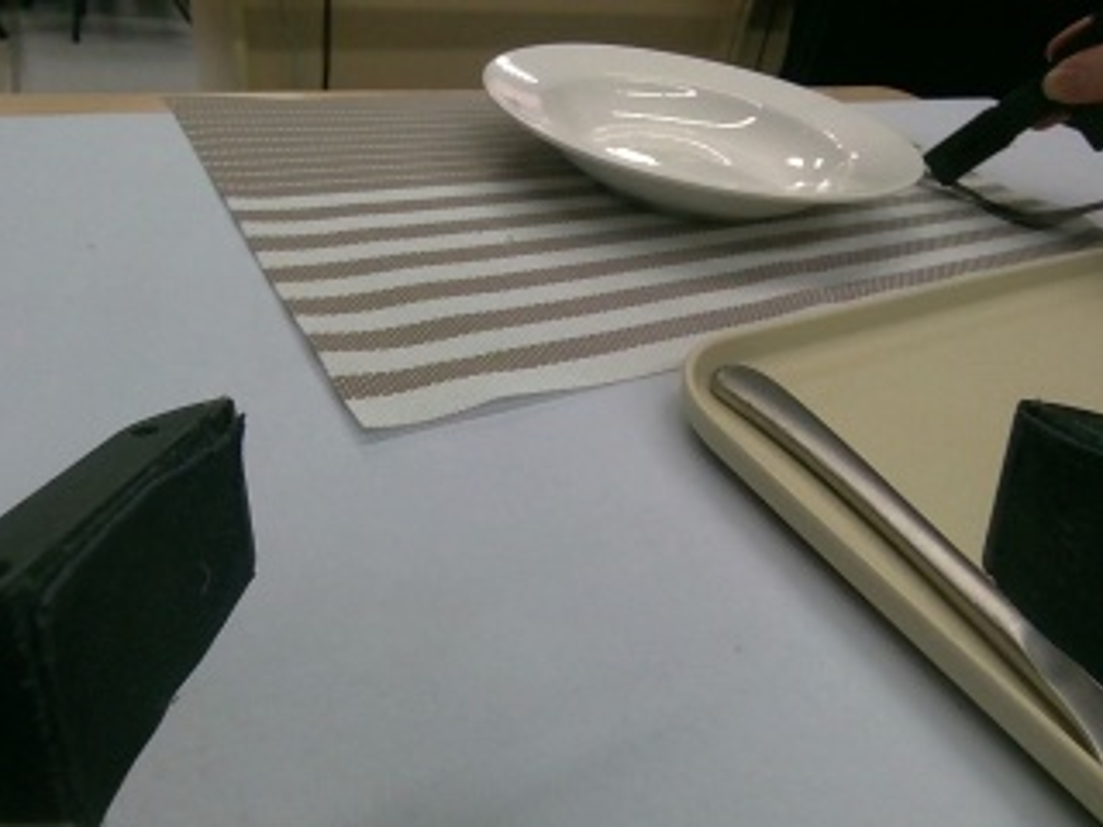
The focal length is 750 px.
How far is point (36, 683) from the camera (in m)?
0.06
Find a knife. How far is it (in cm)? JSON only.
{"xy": [915, 556], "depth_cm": 18.1}
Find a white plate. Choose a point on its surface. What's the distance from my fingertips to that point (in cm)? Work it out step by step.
Where the fingertips would meet: pixel (604, 427), depth ≈ 11.2 cm
White plate: pixel (704, 129), depth ≈ 42.3 cm
Forward = object depth - fingertip depth = 42.3 - 11.2 = 31.1 cm
Right of the fingertips ≈ 8.5 cm
Down from the fingertips ≈ -16.3 cm
Total distance = sqrt(forward^2 + right^2 + down^2) = sqrt(31.1^2 + 8.5^2 + (-16.3)^2) = 36.1 cm
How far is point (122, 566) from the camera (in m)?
0.06
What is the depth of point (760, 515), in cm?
19.5
